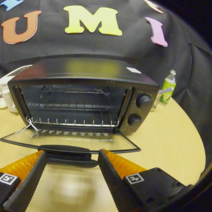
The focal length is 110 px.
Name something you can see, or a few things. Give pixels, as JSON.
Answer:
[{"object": "wire rack", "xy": [71, 114]}, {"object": "wooden table", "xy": [172, 146]}, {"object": "door handle", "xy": [66, 152]}]

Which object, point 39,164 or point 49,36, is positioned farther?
point 49,36

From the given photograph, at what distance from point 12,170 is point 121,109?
0.251m

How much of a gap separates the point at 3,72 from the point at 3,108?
1.277ft

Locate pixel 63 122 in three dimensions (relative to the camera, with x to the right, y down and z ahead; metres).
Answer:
(-0.129, 0.061, 0.306)

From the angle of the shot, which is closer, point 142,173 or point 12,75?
point 142,173

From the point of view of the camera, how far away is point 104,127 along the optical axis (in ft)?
1.071

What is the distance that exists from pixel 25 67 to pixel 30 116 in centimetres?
27.4

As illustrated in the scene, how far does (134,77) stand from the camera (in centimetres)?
22.9

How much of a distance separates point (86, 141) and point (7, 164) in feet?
0.817

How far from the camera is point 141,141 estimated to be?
1.074 feet

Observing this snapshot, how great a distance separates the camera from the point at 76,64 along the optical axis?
273 millimetres

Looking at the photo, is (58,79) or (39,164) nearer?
(39,164)

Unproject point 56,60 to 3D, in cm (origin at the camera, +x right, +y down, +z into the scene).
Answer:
(-15.9, -19.1, 31.4)

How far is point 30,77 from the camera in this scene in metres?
0.176

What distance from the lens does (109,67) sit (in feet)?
0.892

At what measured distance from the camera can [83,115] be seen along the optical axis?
0.347 meters

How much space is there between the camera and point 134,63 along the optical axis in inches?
26.40
